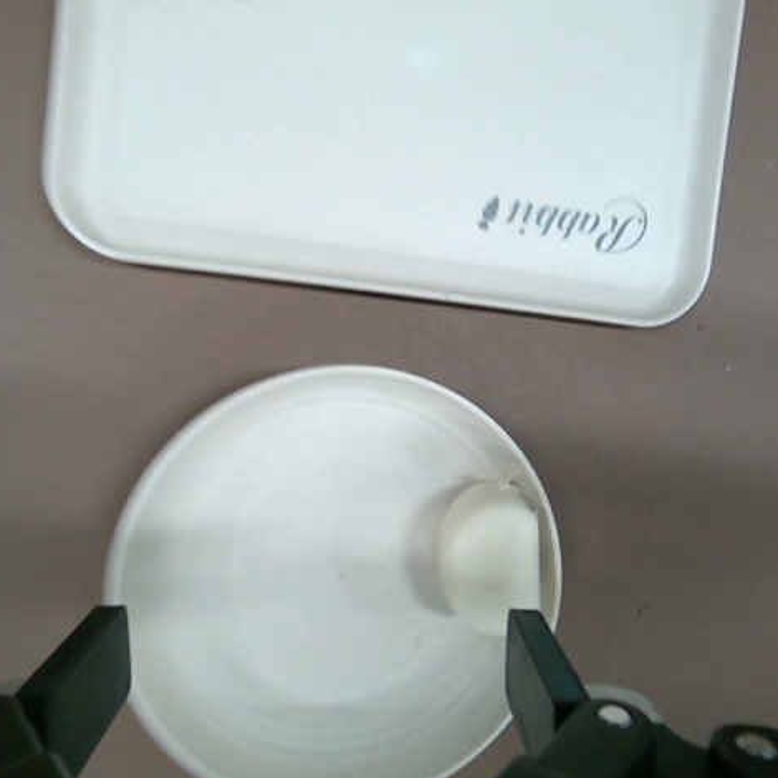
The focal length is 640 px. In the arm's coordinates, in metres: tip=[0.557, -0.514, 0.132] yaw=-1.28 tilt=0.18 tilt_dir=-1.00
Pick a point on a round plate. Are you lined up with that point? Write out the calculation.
Round plate: pixel (307, 662)
Spot straight below the gripper: (286, 531)
Offset right in the image ~ 0.008 m
Offset up in the image ~ -0.063 m
Image right, in the arm's axes = (cos(yaw), sin(yaw)) = (cos(-1.28), sin(-1.28)) = (0.287, -0.958)
Image up, in the arm's axes = (-sin(yaw), cos(yaw)) = (0.958, 0.287)
Move = offset right * image right + offset up * image up = 0.008 * (0.287, -0.958) + (-0.063) * (0.958, 0.287) = (-0.058, -0.026) m
Goal = tip + move = (0.557, -0.514) + (-0.058, -0.026) = (0.499, -0.540) m
Distance to move = sqrt((-0.058)**2 + (-0.026)**2) = 0.064 m
Lined up (within 0.02 m)? 0.064 >= 0.02, so no
